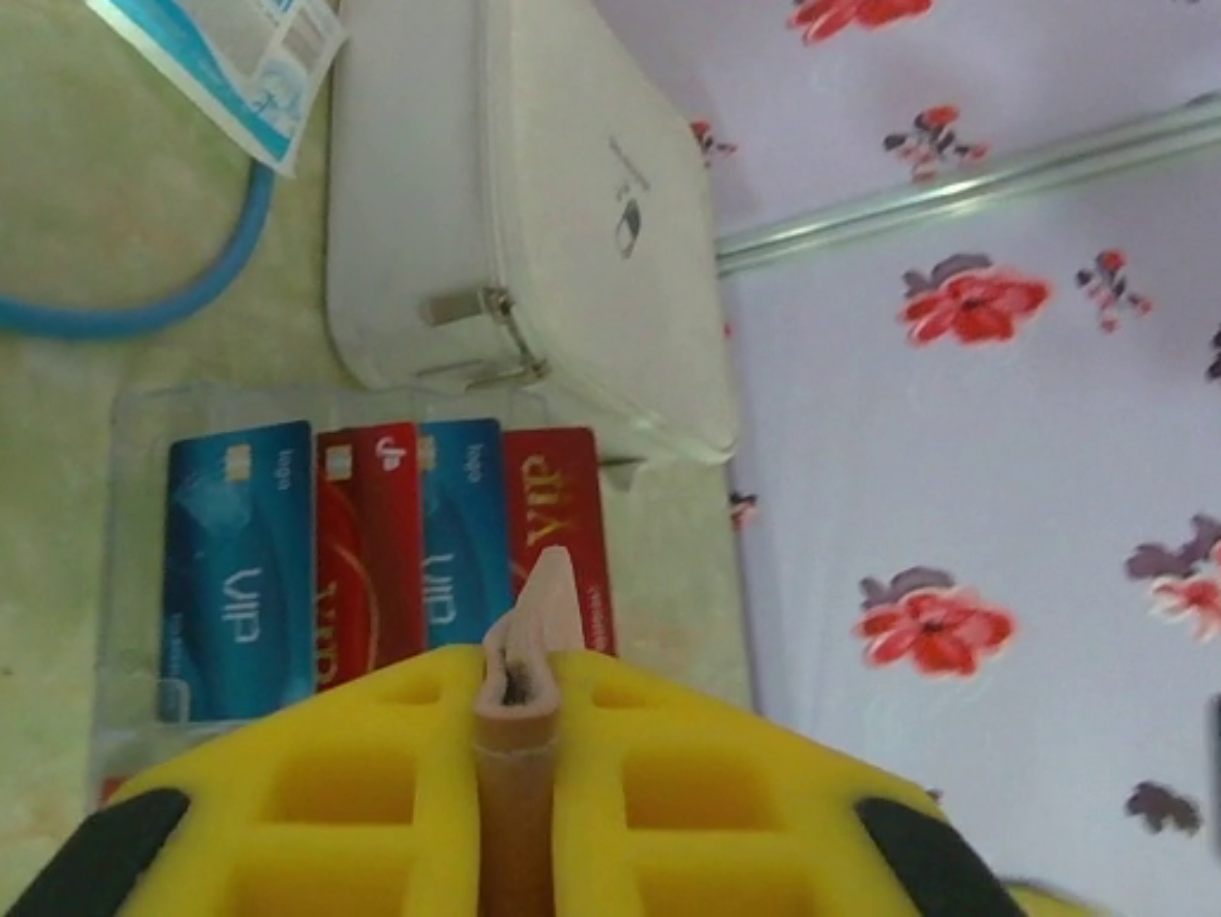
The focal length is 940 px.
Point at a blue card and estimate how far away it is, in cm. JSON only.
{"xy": [238, 561], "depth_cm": 28.1}
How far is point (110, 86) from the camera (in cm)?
31.7
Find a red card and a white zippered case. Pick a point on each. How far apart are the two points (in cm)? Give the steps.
Red card: pixel (549, 464), depth ≈ 31.6 cm
White zippered case: pixel (519, 234), depth ≈ 35.1 cm
Offset across the image ≈ 8.3 cm
Depth offset = 35.1 − 31.6 = 3.5 cm
Distance = √(offset across the image² + depth offset²) = √(8.3² + 3.5²) = 9.0 cm
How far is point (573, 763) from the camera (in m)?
0.065
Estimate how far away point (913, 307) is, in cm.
83.5
